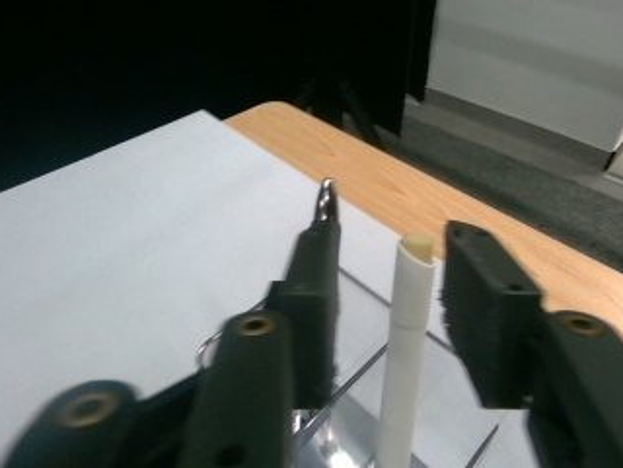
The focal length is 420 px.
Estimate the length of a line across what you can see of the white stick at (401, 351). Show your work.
Physical size ≈ 1.1 cm
Edge pixels: (388, 350), (421, 354)
Apparent size = √((421 − 388)² + (354 − 350)²) = 33 px
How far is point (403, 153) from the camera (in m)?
1.598
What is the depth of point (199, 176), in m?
0.380
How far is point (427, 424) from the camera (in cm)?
22.2
